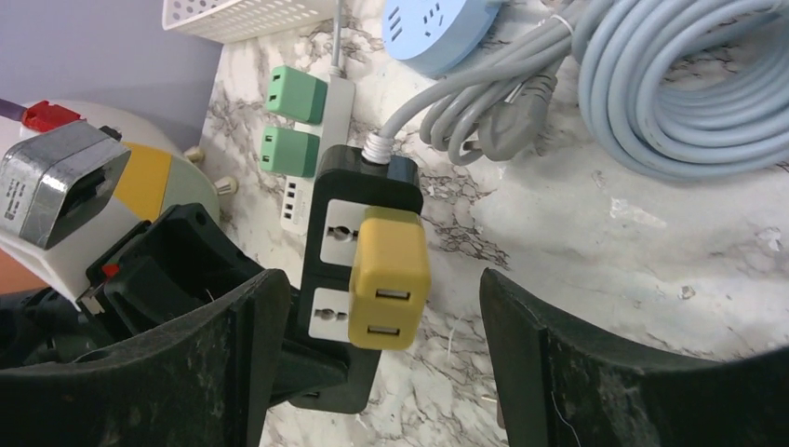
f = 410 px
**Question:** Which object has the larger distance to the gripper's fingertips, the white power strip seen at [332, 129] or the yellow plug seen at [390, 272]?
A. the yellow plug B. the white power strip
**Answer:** B. the white power strip

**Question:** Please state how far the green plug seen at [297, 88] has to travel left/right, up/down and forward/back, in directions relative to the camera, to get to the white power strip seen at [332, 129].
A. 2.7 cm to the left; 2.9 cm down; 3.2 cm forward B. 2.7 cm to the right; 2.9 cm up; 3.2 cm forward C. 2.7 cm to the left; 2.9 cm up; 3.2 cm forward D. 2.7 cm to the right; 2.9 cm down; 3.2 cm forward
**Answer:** D. 2.7 cm to the right; 2.9 cm down; 3.2 cm forward

